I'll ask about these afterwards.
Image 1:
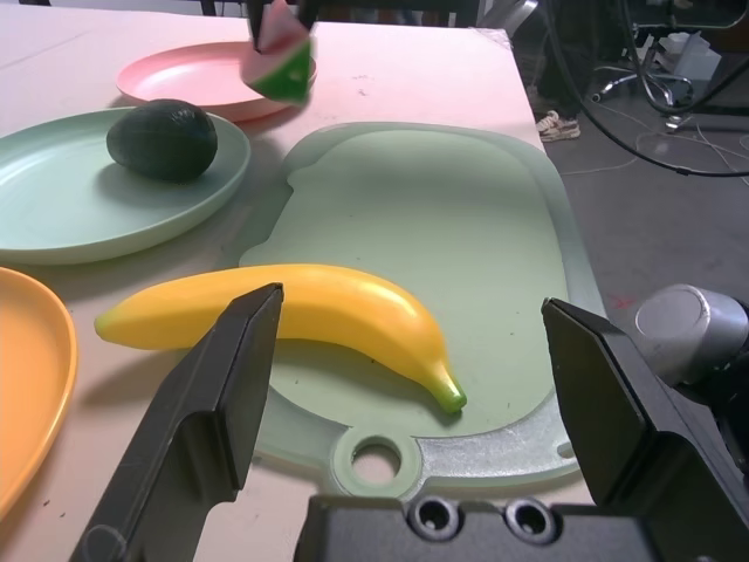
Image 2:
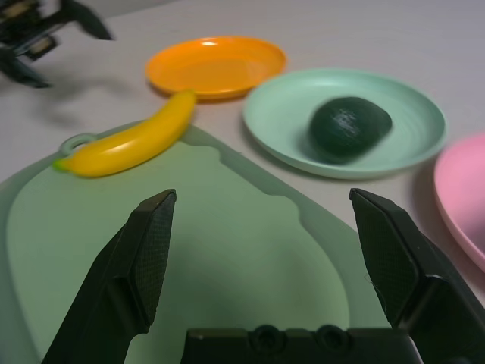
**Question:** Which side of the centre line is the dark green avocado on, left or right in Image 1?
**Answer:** left

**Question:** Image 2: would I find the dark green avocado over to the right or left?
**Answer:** right

